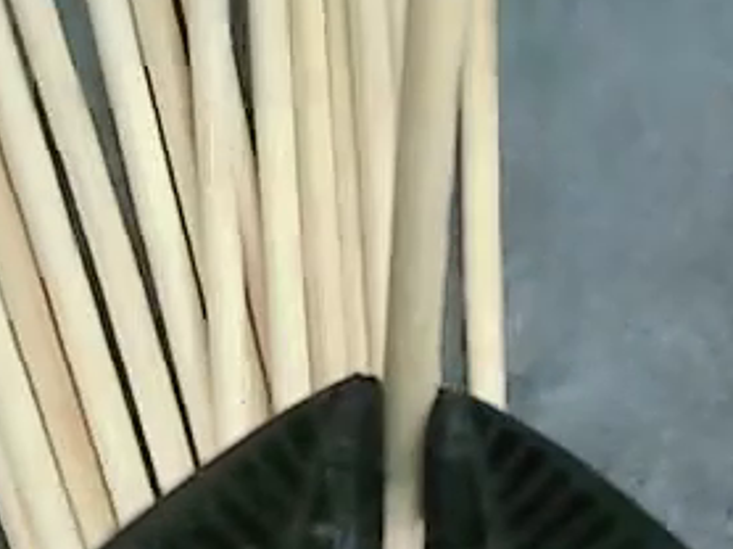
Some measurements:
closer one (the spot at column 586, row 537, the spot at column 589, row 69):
the spot at column 586, row 537
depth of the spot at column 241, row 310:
17.8 centimetres
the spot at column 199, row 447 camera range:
18.1 centimetres
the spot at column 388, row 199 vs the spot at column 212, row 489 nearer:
the spot at column 212, row 489
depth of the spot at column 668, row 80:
18.0 centimetres
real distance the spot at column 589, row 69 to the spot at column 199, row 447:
8.2 centimetres
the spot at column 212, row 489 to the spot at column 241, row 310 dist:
6.8 centimetres
